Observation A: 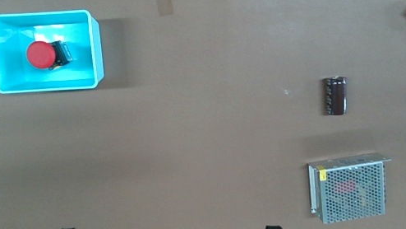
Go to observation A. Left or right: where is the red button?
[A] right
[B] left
B
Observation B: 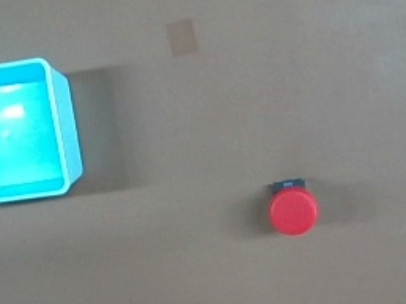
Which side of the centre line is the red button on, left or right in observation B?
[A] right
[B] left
A
